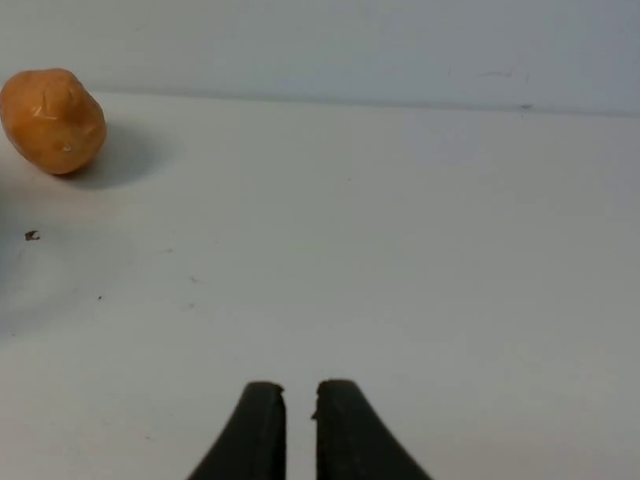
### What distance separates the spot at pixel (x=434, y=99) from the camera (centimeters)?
Maybe 57.9 cm.

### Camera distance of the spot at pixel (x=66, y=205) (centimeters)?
About 42.6 cm.

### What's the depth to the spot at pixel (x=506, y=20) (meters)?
Roughly 0.542 m from the viewpoint.

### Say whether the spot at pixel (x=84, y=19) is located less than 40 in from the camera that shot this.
yep

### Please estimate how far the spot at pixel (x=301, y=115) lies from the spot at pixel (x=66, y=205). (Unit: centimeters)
It's about 20.2 cm.

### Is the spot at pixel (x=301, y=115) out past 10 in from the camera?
yep

